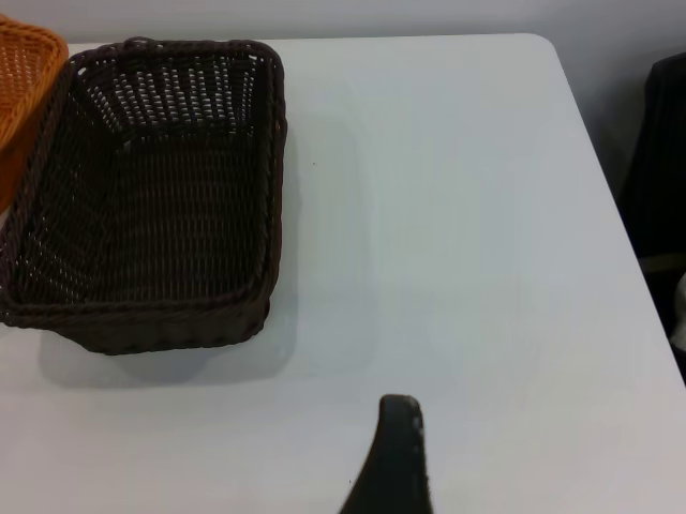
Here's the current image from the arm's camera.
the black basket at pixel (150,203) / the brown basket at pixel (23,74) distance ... 22.6 cm
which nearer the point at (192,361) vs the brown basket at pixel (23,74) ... the point at (192,361)
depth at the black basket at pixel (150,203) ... 58.8 cm
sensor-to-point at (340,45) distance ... 71.0 cm
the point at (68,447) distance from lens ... 46.5 cm
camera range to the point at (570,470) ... 45.5 cm
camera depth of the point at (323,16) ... 73.8 cm
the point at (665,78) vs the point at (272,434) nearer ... the point at (272,434)
